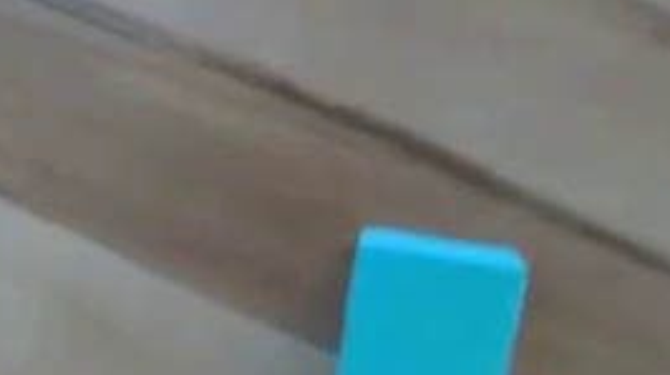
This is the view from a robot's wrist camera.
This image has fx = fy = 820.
Can you tell how far the spot at pixel [323, 104] is from the camera (inches)? Leave out the unit. 5.9
How much distance lies between the spot at pixel [625, 346] and the spot at pixel [552, 76], point to point (inches)? Leave out the unit. 2.0
Need depth of the spot at pixel [578, 192] from the camera. Use inches. Leave out the unit. 5.8
Please tell me the depth of the spot at pixel [303, 164] as seen from the camera. Use inches. Leave out the unit. 5.9
